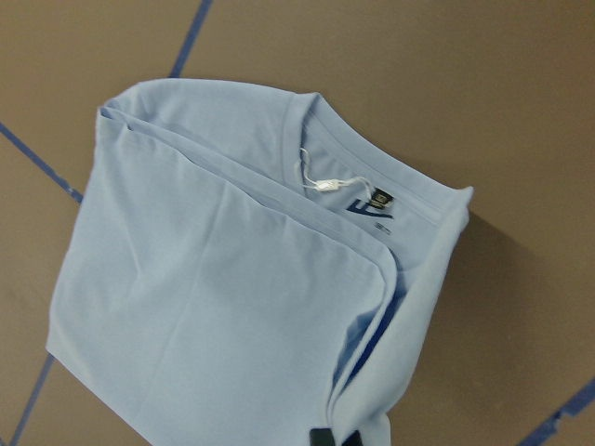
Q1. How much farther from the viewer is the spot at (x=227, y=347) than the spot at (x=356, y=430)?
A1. approx. 228 mm

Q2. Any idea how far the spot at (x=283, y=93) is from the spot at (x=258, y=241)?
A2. approx. 123 mm

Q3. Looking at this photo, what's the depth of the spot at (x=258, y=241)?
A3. approx. 367 mm

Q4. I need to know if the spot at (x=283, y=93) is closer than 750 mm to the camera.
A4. yes

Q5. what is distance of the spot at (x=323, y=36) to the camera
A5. approx. 319 mm

